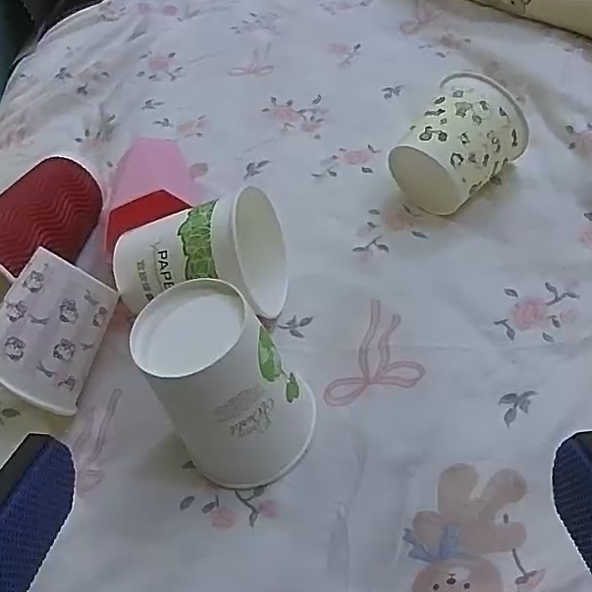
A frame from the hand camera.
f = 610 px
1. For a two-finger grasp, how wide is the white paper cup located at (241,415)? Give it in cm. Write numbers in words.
Five centimetres
